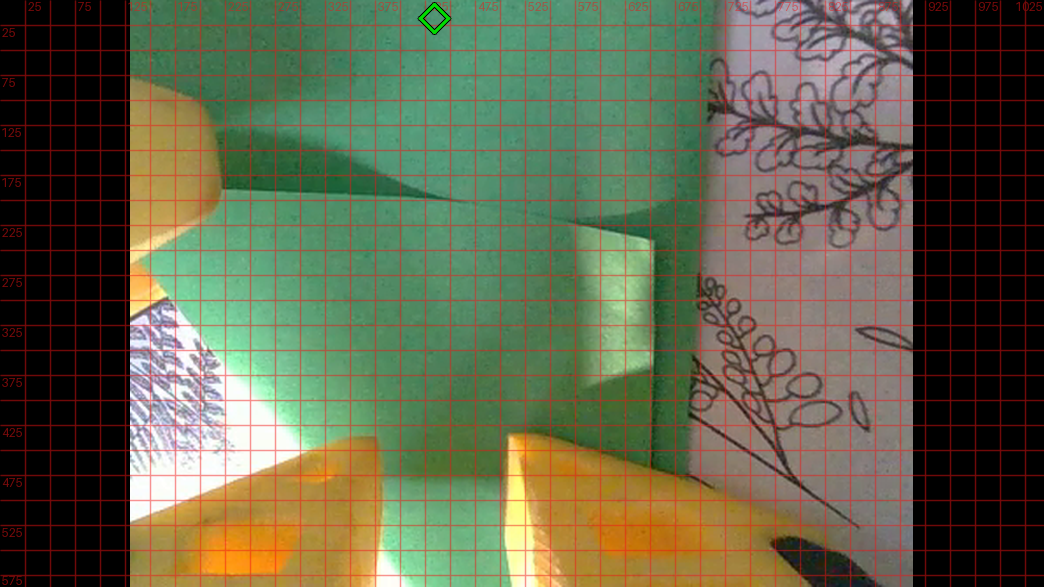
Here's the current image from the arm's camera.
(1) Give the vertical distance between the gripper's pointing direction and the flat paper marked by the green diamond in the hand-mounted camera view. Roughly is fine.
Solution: 6 centimetres up.
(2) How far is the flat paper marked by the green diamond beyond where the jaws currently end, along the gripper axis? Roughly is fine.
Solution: 2 centimetres.
